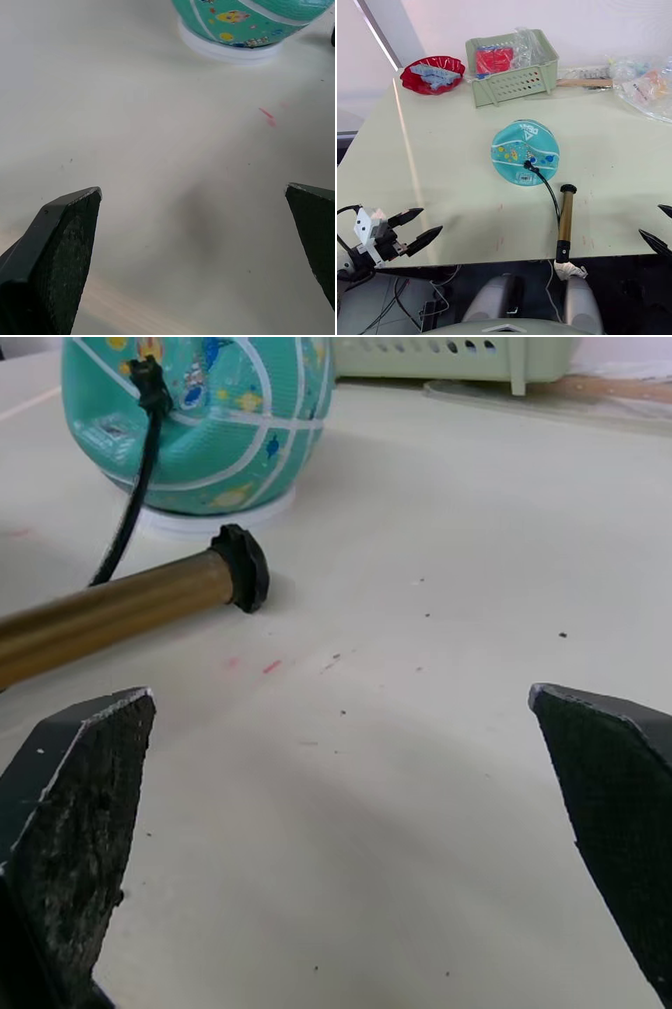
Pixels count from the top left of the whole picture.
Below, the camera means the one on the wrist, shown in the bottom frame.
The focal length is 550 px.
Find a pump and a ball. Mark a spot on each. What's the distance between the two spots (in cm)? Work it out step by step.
Pump: pixel (73, 631), depth ≈ 23.6 cm
Ball: pixel (198, 410), depth ≈ 28.6 cm
Gap in the image plane ≈ 12.7 cm
Depth gap = 28.6 − 23.6 = 5.0 cm
Distance = √(gap in the image plane² + depth gap²) = √(12.7² + 5.0²) = 13.6 cm
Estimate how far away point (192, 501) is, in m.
0.324
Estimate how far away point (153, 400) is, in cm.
30.2
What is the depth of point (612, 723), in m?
0.077
